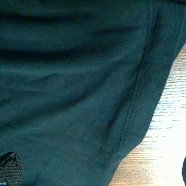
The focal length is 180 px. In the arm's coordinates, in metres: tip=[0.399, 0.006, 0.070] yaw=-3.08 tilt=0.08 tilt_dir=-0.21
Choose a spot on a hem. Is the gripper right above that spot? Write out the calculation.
Hem: at (138, 109)
Where the gripper would land: (107, 101)
Gap right in the image ≈ 0.029 m
Gap up in the image ≈ -0.007 m
Image right, in the arm's axes = (cos(yaw), sin(yaw)) = (cos(-3.08), sin(-3.08)) = (-0.998, -0.062)
Image up, in the arm's axes = (-sin(yaw), cos(yaw)) = (0.062, -0.998)
Move = gap right · image right + gap up · image up = 0.029 · (-0.998, -0.062) + (-0.007) · (0.062, -0.998) = (-0.029, 0.005) m
Goal = tip + move = (0.399, 0.006) + (-0.029, 0.005) = (0.370, 0.011) m
Length of the move = √((-0.029)² + 0.005²) = 0.029 m
Lined up (within 0.02 m)? 0.029 ≥ 0.02, so no
